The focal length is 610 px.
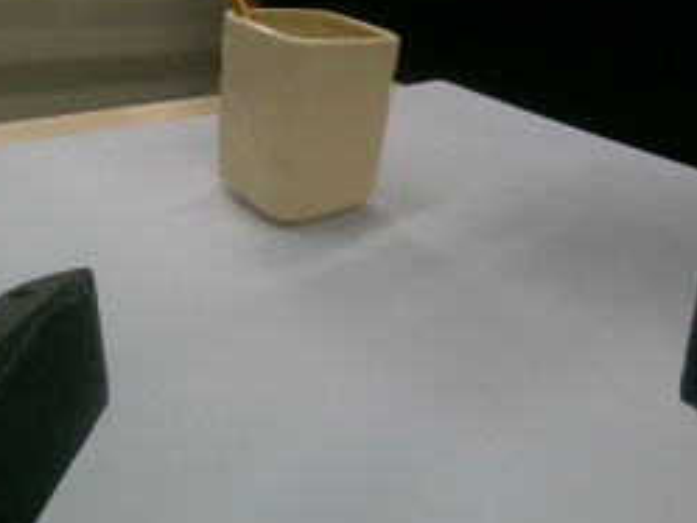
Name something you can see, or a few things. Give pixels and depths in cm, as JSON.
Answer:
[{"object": "cup", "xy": [306, 116], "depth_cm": 32.4}]

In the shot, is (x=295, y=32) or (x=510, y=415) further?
(x=295, y=32)

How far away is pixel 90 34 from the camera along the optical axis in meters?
1.515

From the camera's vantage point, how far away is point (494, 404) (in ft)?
0.844

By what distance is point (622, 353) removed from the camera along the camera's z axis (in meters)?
0.302

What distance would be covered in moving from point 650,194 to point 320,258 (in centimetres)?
31.3

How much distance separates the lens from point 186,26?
171.2 cm

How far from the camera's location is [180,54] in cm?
173.5

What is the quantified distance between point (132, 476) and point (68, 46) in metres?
1.552

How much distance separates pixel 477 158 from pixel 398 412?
32.3cm

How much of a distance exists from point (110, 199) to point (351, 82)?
0.160 meters

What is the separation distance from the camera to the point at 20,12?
1370 millimetres

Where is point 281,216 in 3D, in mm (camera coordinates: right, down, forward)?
(-40, -26, 356)

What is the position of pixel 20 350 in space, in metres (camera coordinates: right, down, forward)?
(-0.038, 0.010, 0.069)

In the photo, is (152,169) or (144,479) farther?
(152,169)

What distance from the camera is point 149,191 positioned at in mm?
379

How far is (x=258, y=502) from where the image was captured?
0.658ft

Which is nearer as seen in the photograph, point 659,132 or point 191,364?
point 191,364
